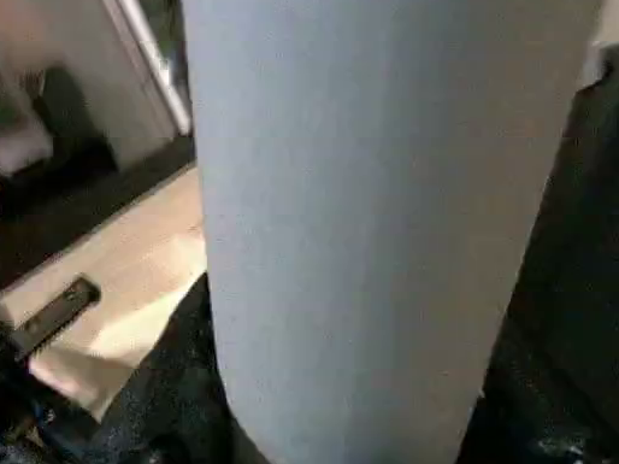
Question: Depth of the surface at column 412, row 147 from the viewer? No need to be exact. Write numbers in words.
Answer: four centimetres

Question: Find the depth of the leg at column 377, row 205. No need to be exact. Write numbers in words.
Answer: five centimetres

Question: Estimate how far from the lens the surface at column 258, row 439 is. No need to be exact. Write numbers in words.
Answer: seven centimetres

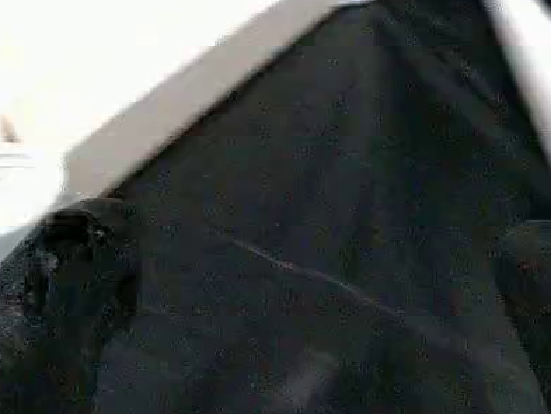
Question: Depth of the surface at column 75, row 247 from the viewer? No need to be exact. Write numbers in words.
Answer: eight centimetres

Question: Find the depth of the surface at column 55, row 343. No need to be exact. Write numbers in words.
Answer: seven centimetres

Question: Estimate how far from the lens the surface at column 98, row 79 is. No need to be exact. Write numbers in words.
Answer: thirty-five centimetres

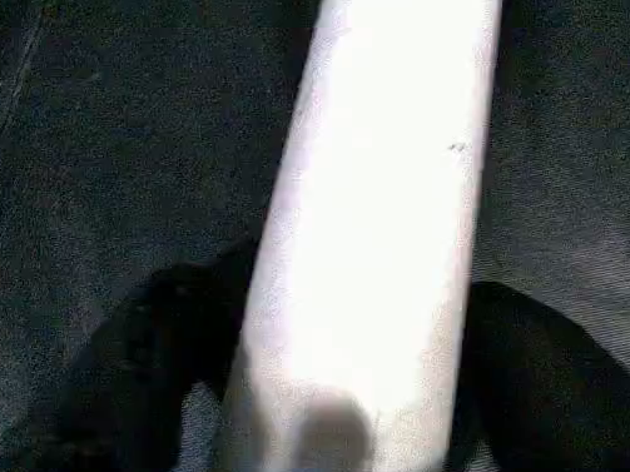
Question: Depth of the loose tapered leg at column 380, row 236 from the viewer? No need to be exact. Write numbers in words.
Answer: seven centimetres

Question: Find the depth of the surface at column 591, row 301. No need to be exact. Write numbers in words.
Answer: eleven centimetres

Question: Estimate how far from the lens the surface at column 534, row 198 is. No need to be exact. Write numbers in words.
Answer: twelve centimetres

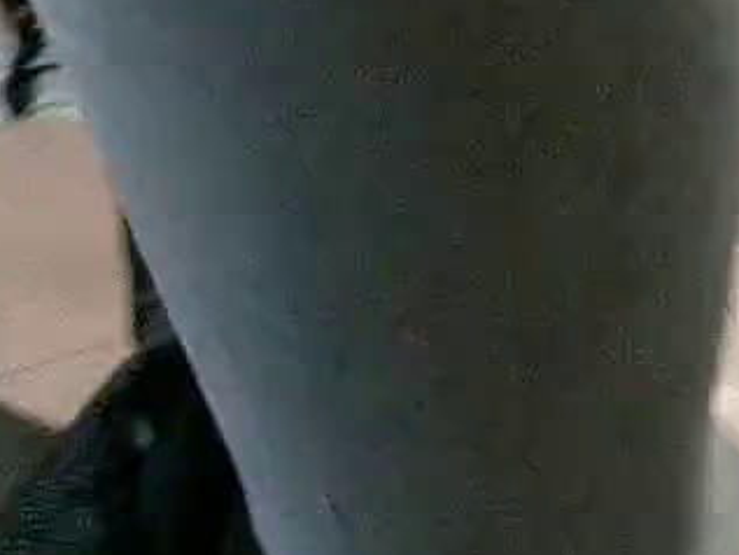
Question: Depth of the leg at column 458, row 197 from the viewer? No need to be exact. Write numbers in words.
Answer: six centimetres

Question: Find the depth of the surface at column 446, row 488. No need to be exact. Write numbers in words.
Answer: seven centimetres

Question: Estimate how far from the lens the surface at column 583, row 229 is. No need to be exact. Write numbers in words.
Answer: six centimetres

